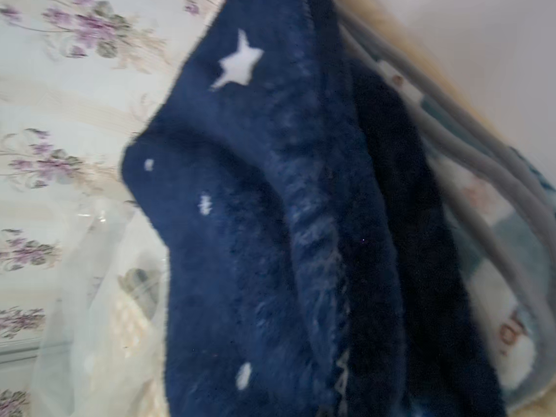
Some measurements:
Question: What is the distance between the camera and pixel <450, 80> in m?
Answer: approx. 0.197 m

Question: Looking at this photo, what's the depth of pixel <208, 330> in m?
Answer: approx. 0.202 m

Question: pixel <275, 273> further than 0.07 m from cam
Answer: yes

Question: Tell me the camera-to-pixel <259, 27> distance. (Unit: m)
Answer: approx. 0.225 m

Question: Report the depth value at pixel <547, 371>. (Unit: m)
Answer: approx. 0.126 m

